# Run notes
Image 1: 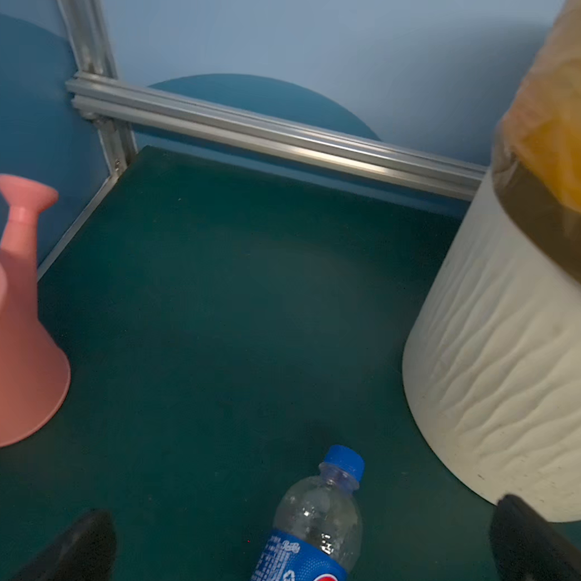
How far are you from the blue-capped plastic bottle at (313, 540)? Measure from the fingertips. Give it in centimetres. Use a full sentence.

The gap from the gripper tips to the blue-capped plastic bottle at (313, 540) is around 16.7 centimetres.

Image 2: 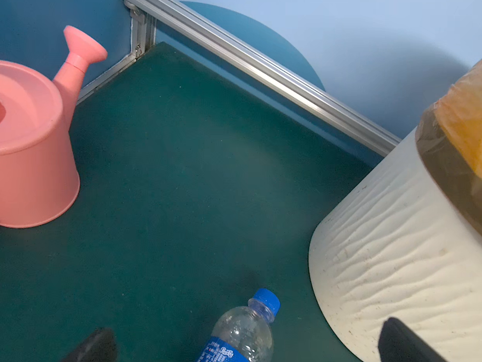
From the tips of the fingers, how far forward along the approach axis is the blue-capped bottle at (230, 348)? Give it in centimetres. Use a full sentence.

The forward distance from the fingertips along the approach axis to the blue-capped bottle at (230, 348) is 8.5 centimetres.

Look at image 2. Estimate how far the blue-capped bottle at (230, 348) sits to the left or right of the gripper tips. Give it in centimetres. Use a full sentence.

The lateral shift required before the jaws line up with the blue-capped bottle at (230, 348) is 0.8 centimetres to the left.

